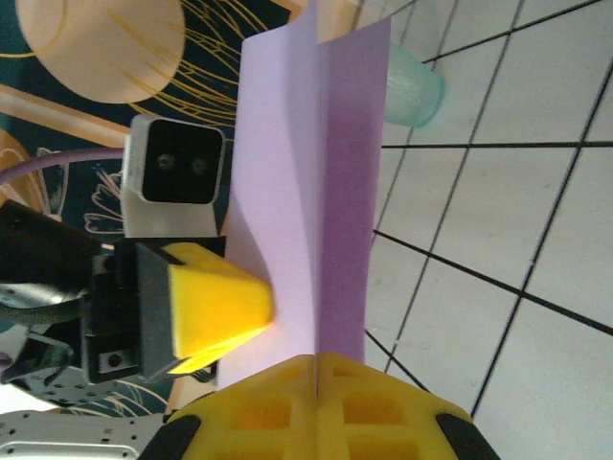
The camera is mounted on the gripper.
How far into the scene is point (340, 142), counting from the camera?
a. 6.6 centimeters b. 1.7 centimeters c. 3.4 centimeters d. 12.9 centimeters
d
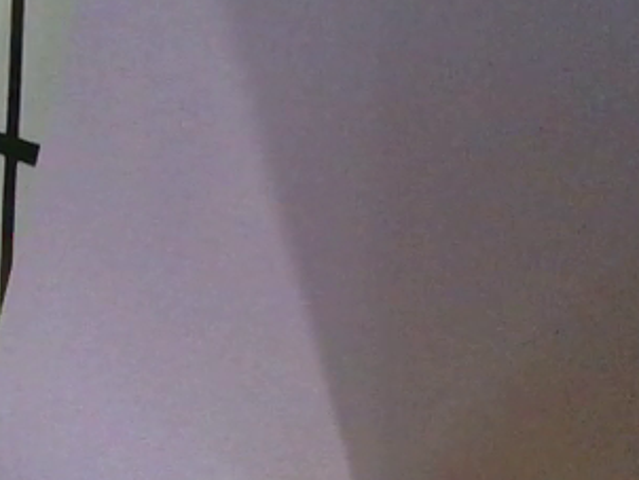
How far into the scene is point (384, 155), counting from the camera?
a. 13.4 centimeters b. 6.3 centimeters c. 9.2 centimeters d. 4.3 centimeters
c
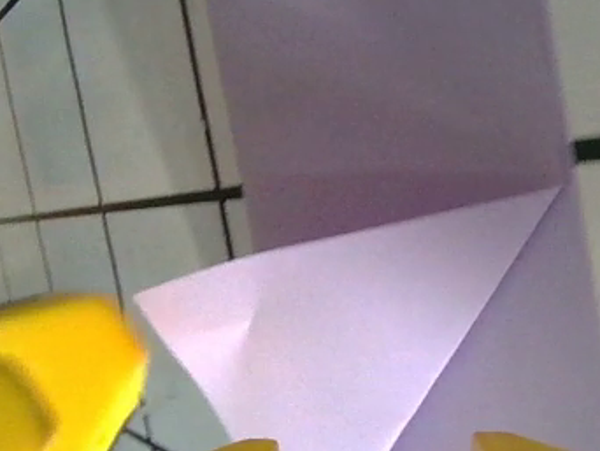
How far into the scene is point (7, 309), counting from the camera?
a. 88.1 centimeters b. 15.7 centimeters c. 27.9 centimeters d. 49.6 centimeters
b
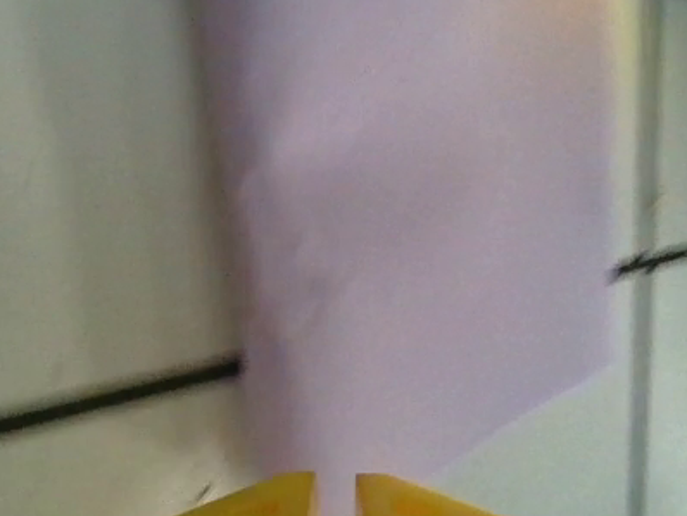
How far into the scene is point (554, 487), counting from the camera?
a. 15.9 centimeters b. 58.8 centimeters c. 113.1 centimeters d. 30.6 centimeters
a
